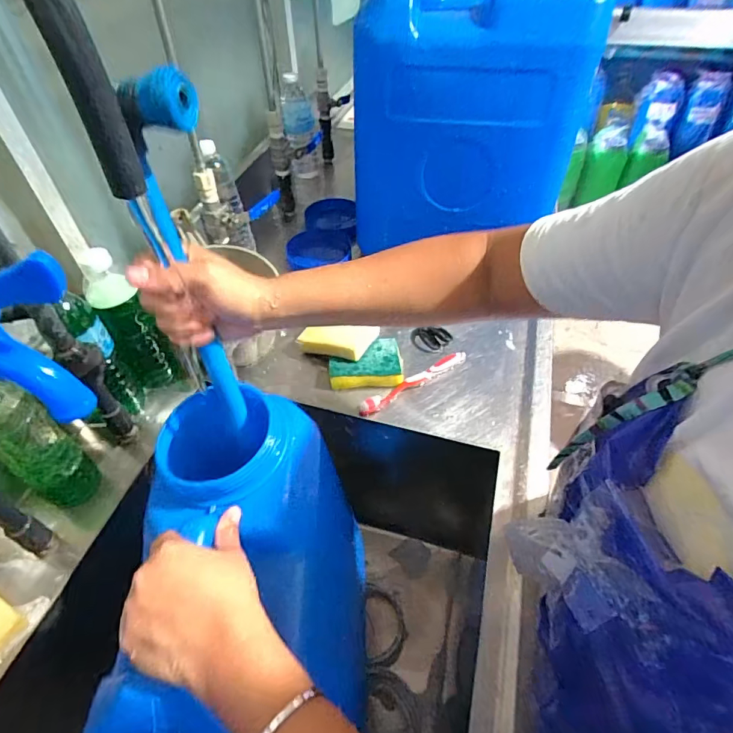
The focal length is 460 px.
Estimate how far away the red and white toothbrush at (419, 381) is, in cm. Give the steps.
Edge pixels: (359, 412), (466, 355)
Physical size across the view ≈ 17.3 cm
Size in the image = √((466 - 359)² + (412 - 355)²) = 121 px
Distance from the camera = focal length · physical size / size in the image = 460 · 17.3 / 121 = 65.8 cm
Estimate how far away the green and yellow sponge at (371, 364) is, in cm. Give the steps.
Edge pixels: (328, 364), (402, 364)
Physical size across the view ≈ 10.7 cm
Size in the image = 402 - 328 = 74 px
Distance from the camera = focal length · physical size / size in the image = 460 · 10.7 / 74 = 66.5 cm
